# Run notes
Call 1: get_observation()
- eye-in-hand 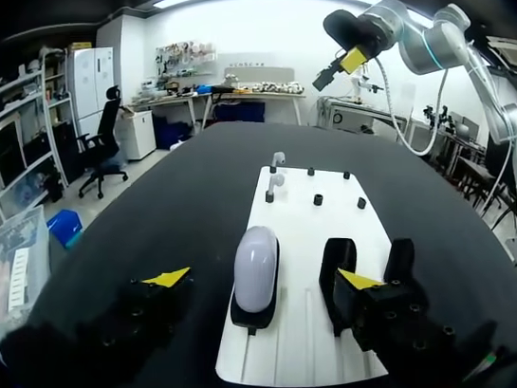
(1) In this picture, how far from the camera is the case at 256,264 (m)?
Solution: Around 0.10 meters.
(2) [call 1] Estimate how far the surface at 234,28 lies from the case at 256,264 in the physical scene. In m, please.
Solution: Looks like 3.38 meters.
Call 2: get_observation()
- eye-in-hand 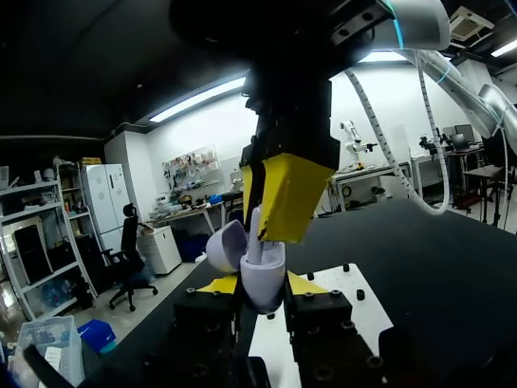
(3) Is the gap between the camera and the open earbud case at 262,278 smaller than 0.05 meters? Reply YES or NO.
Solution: NO.
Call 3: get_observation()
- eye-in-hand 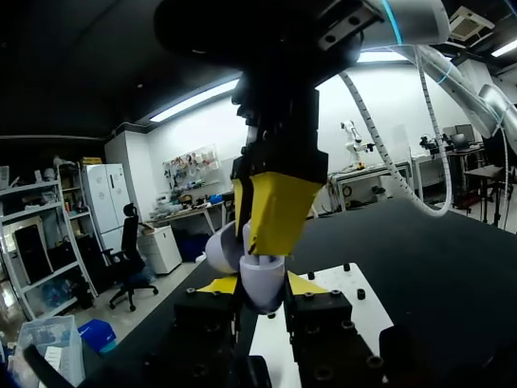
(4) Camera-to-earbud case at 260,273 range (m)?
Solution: The earbud case at 260,273 sits about 0.09 meters away.
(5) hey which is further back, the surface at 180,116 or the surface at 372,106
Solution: The surface at 180,116 is further away.
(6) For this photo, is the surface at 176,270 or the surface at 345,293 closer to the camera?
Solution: It looks like the surface at 345,293 is nearer.
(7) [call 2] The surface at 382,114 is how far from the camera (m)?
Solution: Approximately 2.56 meters.
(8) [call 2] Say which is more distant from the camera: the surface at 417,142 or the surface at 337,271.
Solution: I think the surface at 417,142.
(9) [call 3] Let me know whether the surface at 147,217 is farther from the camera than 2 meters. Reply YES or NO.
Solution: YES.
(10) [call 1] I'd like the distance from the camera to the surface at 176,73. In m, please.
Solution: Looks like 2.71 meters.
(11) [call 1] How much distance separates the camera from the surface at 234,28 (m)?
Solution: Approximately 2.27 meters.
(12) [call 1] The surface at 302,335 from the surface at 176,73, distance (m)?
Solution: The distance is about 3.63 meters.
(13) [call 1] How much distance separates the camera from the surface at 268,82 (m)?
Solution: The surface at 268,82 sits about 2.54 meters away.
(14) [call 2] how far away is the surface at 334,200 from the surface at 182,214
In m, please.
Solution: I get 2.20 meters.
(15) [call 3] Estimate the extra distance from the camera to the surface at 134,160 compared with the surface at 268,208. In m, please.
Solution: The surface at 134,160 is farther by 3.08 meters.
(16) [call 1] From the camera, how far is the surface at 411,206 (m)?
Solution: Roughly 0.25 meters.
